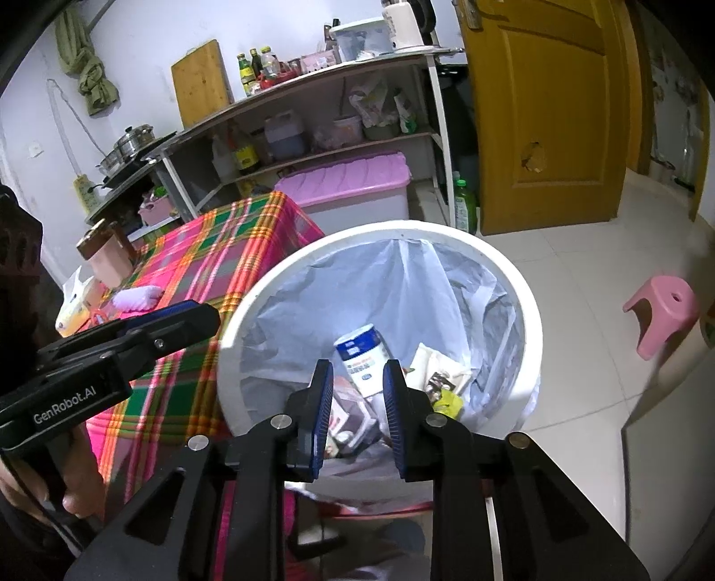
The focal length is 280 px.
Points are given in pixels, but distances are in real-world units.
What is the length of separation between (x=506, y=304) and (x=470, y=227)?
91.6 cm

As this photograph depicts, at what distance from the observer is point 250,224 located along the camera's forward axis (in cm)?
37.8

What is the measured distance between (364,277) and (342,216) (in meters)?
0.66

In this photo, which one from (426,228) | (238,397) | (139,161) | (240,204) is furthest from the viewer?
(139,161)

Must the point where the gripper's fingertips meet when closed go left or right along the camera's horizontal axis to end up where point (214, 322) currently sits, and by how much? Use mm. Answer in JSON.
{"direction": "left", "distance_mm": 77}

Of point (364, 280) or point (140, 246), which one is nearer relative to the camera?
point (364, 280)

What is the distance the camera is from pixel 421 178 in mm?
1274

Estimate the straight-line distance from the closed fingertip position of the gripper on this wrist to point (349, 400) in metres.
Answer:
0.13

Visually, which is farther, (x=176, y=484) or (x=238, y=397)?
(x=238, y=397)

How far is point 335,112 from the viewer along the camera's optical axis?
1050 millimetres

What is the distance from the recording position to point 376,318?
30.9cm

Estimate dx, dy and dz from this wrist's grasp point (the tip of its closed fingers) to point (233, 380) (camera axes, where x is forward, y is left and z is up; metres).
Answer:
(0.056, 0.092, -0.023)

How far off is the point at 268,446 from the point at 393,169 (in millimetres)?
958

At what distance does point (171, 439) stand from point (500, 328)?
0.28 metres

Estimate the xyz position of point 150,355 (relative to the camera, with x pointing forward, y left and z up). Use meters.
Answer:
(0.096, 0.091, -0.024)

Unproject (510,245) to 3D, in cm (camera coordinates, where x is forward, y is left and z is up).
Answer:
(95.6, -61.7, 22.1)

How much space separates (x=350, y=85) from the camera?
37.31 inches

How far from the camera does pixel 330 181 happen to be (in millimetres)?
922

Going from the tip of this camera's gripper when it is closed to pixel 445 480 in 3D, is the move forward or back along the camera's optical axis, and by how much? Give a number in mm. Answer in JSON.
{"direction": "back", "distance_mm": 76}

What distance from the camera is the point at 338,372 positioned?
30.7 cm

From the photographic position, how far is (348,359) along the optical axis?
272 mm

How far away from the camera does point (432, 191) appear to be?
132.4cm

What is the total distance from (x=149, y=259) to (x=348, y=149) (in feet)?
2.98

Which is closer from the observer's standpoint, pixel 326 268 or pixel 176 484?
pixel 176 484

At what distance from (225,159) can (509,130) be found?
3.886 ft

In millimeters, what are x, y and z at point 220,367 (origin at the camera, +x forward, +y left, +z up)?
(193, 105, -52)

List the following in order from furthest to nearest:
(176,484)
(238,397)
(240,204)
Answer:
(240,204) > (238,397) > (176,484)
